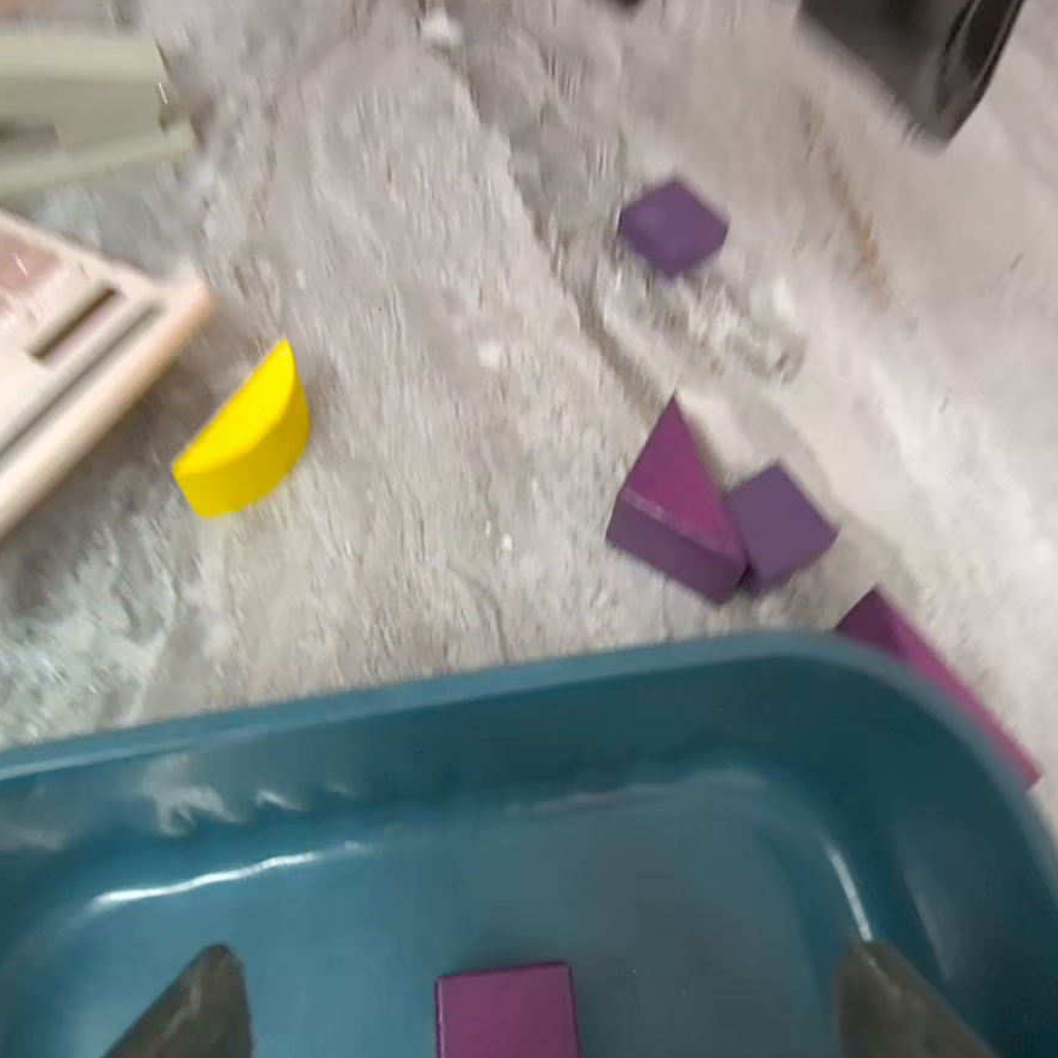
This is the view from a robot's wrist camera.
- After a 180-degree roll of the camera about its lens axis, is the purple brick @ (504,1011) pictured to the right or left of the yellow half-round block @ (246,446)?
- Left.
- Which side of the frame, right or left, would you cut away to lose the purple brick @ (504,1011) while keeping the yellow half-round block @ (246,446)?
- Right.
